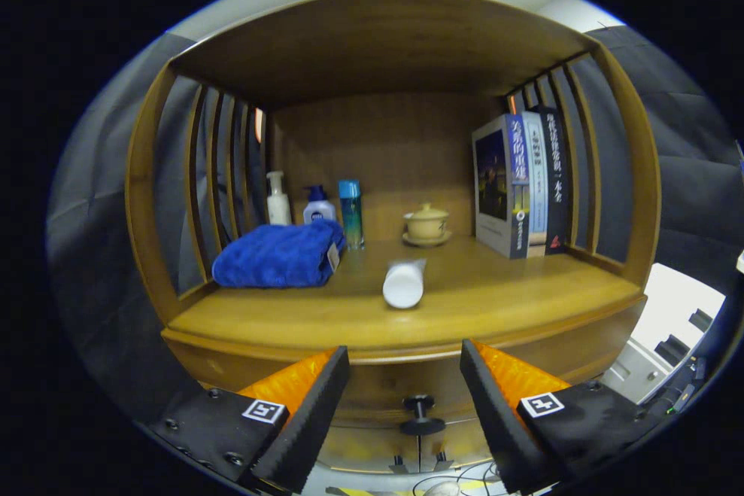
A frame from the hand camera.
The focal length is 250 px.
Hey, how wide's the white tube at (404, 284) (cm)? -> approx. 4.1 cm
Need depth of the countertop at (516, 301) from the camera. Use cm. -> approx. 24.4 cm
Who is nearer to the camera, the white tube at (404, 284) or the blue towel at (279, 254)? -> the white tube
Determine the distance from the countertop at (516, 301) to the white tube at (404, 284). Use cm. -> approx. 12.5 cm
